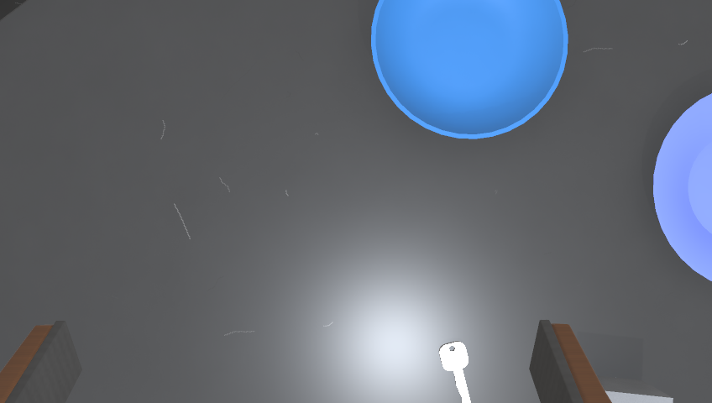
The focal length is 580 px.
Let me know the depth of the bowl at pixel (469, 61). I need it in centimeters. 40.2 cm, roughly.
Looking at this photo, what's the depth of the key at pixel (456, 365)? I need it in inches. Close to 15.8 in.
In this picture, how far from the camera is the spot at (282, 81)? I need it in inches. Approximately 15.8 in.
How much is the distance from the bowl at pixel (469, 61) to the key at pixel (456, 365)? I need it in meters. Just about 0.209 m.
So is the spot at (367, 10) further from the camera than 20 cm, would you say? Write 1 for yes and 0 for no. 1
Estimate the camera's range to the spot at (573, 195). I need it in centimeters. Depth: 40.8 cm.
